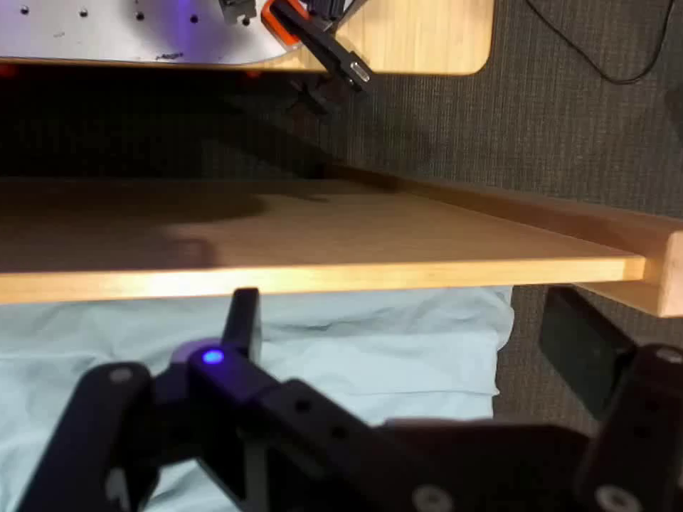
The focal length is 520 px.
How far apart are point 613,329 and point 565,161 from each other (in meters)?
1.07

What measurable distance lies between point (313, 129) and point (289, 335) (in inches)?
21.18

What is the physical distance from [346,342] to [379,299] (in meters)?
0.06

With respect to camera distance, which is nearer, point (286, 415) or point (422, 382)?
point (286, 415)

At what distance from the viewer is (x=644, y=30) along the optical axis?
1.10 metres

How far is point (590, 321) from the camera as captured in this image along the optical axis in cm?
14.1

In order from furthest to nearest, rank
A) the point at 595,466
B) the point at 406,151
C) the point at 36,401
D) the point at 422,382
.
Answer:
the point at 406,151 → the point at 422,382 → the point at 36,401 → the point at 595,466

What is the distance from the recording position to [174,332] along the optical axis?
0.48 metres

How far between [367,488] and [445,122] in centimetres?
101.5

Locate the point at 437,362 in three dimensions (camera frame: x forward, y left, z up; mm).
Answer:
(566, -102, -114)

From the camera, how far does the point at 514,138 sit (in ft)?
3.51

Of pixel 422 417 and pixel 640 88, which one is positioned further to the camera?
pixel 640 88

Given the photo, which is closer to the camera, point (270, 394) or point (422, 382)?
point (270, 394)

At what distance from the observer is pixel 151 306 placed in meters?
0.47

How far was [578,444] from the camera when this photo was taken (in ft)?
0.31

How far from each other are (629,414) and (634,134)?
4.018 feet

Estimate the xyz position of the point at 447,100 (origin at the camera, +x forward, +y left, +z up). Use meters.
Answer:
(1.017, -0.202, 0.298)

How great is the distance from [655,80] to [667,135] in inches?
4.73

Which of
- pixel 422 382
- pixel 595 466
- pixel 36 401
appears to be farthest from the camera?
pixel 422 382

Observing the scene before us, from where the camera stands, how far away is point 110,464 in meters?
0.08

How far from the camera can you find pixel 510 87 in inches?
41.25

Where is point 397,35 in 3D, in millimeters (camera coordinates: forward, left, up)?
(406, -42, 170)

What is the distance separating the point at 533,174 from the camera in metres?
1.10
